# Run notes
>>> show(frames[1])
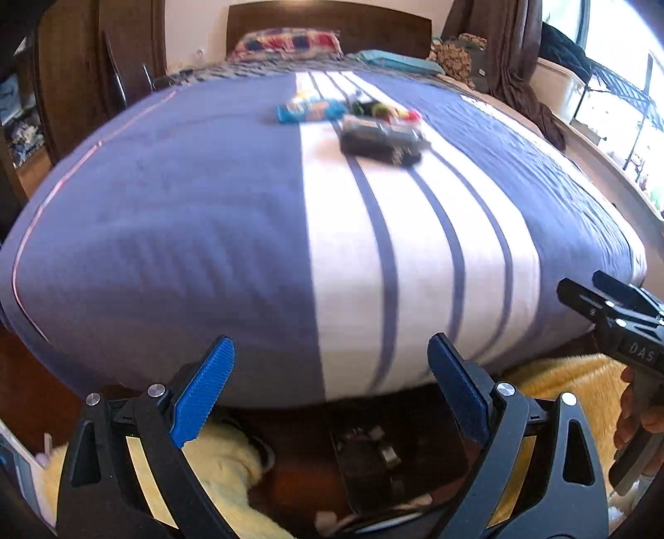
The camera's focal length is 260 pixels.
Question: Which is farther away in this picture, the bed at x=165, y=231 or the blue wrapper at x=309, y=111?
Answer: The blue wrapper

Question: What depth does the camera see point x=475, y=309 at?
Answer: Approximately 6.8 inches

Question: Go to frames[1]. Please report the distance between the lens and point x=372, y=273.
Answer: Approximately 6.2 inches

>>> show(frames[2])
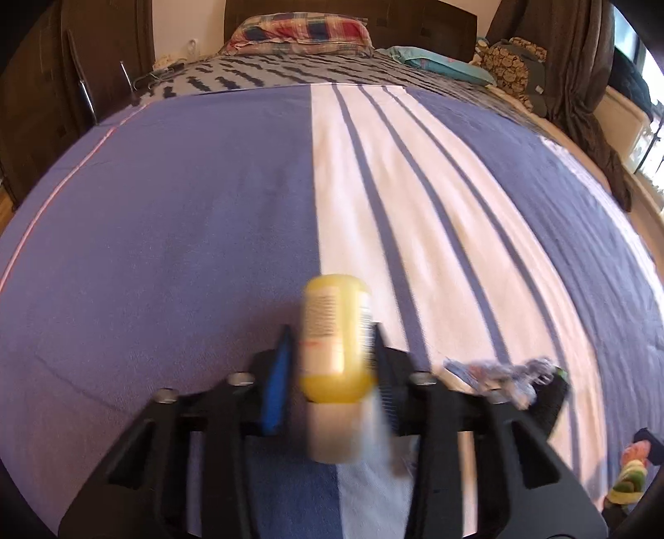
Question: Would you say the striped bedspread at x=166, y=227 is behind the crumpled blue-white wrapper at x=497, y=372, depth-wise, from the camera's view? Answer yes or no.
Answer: Yes

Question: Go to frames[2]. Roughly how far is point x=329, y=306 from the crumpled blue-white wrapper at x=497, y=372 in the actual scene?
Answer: Approximately 4.0 inches

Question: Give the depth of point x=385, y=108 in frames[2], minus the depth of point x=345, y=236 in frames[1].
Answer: 6.9 inches

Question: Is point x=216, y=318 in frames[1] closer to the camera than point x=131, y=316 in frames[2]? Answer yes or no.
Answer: No

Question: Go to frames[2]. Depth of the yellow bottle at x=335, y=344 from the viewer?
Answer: Approximately 3.8 inches

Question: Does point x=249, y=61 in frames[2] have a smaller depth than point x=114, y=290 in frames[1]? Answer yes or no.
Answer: No

